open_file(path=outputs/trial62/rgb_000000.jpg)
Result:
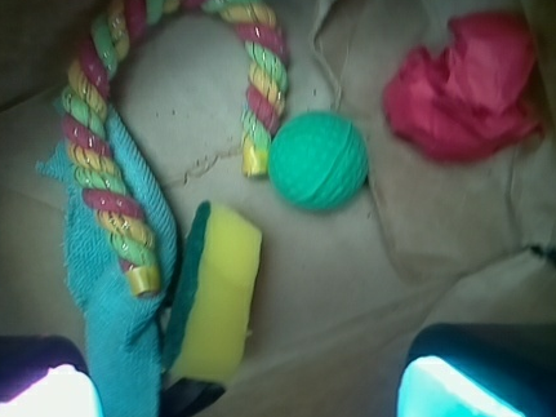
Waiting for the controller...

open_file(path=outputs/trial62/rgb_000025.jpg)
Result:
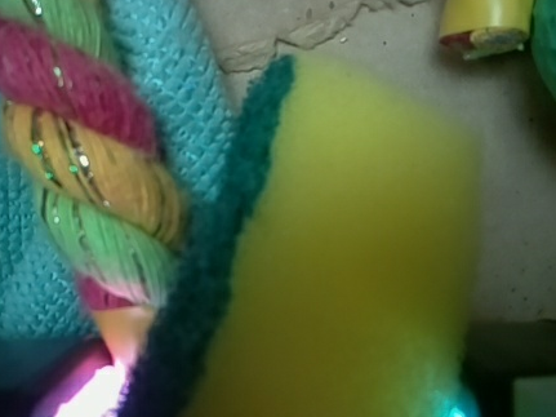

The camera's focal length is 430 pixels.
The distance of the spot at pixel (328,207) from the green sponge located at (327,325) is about 0.02m.
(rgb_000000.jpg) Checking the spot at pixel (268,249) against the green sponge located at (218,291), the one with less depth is the green sponge located at (218,291).
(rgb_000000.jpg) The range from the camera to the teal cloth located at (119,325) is 0.15m.
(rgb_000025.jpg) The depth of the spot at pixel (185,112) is 0.06m.
